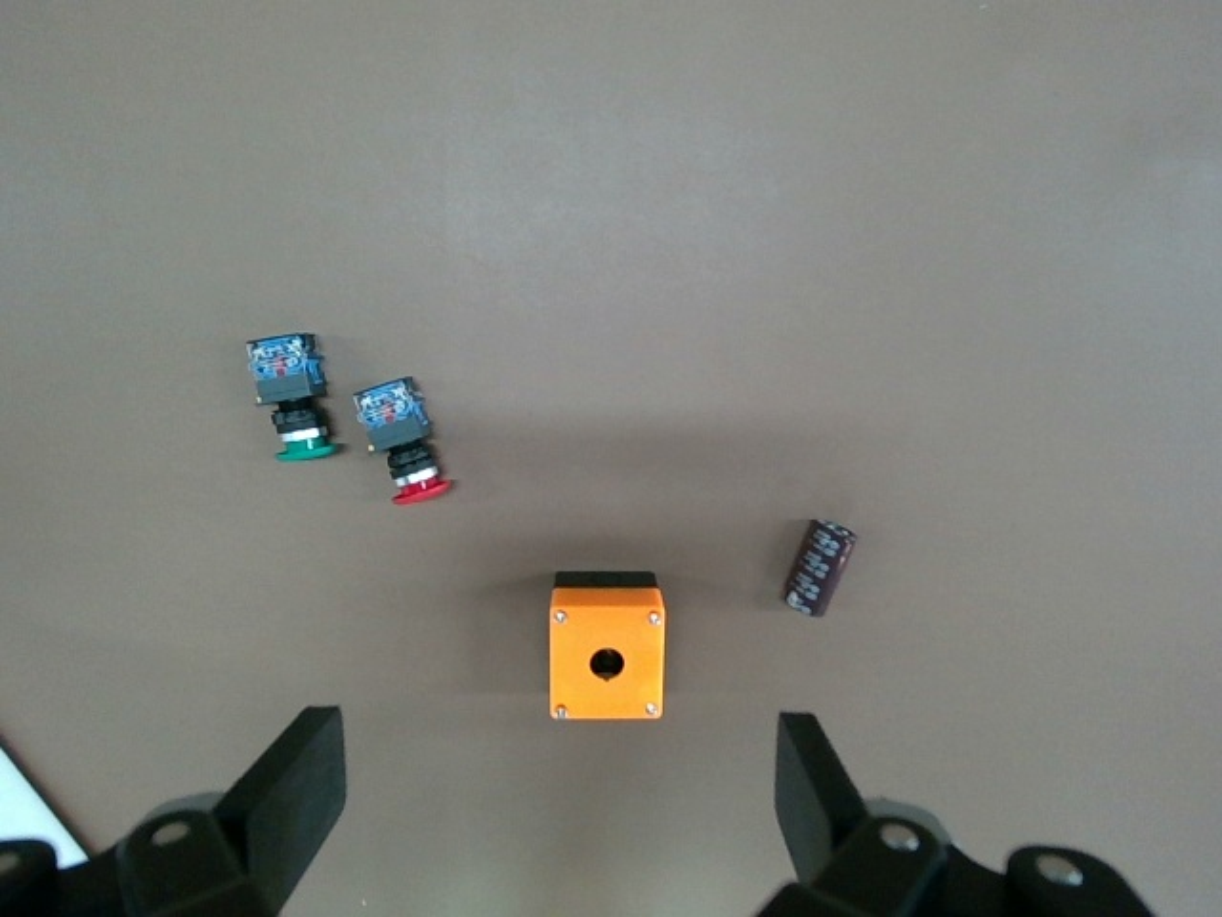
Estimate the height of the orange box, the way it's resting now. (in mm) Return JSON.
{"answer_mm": 63}
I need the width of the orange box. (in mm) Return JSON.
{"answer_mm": 72}
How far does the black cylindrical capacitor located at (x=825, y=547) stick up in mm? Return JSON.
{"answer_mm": 28}
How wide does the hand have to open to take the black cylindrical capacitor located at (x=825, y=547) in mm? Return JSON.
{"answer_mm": 31}
